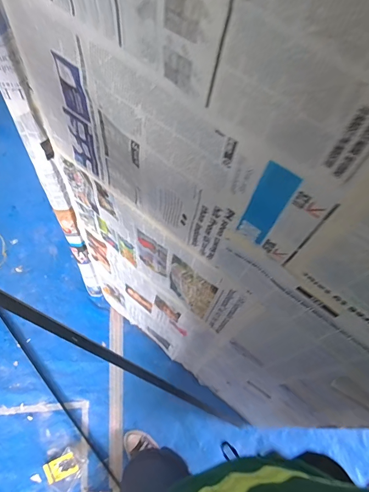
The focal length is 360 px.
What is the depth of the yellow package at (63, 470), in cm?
135.6
